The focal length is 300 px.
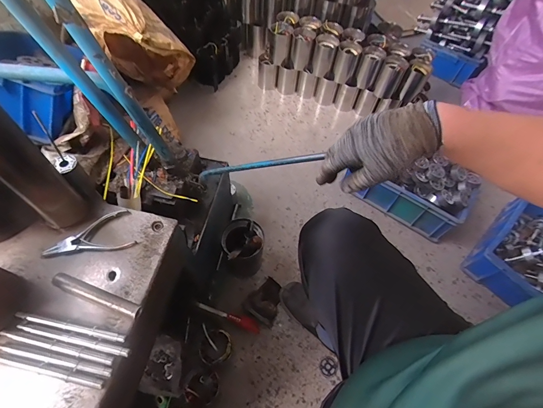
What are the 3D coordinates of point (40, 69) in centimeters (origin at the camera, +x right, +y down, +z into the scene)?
(-40.8, -23.7, 53.3)

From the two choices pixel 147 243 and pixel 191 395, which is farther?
pixel 191 395

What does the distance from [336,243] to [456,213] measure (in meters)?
0.644

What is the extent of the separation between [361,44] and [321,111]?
0.968ft

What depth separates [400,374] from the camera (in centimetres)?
35.3

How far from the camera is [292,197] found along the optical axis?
3.565ft

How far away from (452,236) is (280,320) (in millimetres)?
658

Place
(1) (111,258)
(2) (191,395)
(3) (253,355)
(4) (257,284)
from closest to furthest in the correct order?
(1) (111,258)
(2) (191,395)
(3) (253,355)
(4) (257,284)

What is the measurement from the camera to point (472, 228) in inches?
41.88

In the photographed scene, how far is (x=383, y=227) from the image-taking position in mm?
1044

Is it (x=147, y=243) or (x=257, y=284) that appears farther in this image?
(x=257, y=284)

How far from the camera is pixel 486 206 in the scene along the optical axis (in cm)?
110.9

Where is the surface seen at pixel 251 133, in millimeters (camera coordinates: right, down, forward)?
(-83, -288, 1244)

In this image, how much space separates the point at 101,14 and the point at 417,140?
35.29 inches

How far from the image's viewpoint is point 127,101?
50.5 centimetres

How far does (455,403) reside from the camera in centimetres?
27.5

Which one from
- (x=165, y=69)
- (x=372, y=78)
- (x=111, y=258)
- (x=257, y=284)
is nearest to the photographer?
(x=111, y=258)

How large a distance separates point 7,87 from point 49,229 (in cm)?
33.0

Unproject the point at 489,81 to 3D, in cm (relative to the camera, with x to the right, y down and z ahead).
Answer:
(84.5, -47.6, 117.3)

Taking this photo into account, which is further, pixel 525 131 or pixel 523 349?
pixel 525 131

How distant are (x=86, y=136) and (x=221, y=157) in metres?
0.563

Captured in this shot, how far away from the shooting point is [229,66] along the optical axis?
1406 millimetres

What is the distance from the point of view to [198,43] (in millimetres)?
1270
